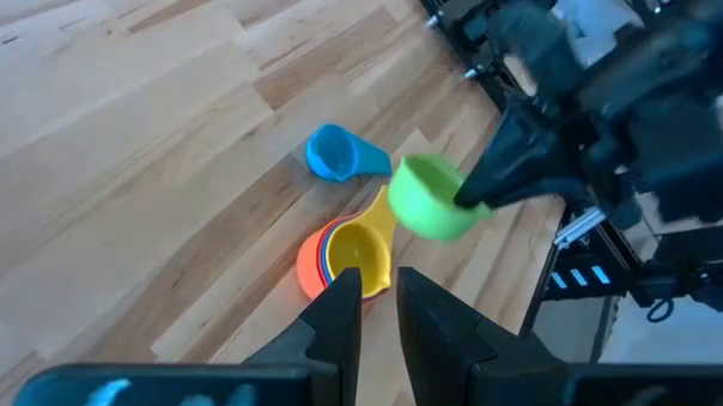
Checking the yellow cup near (359, 247) against the blue cup near (340, 155), the one nearer my gripper is the yellow cup.
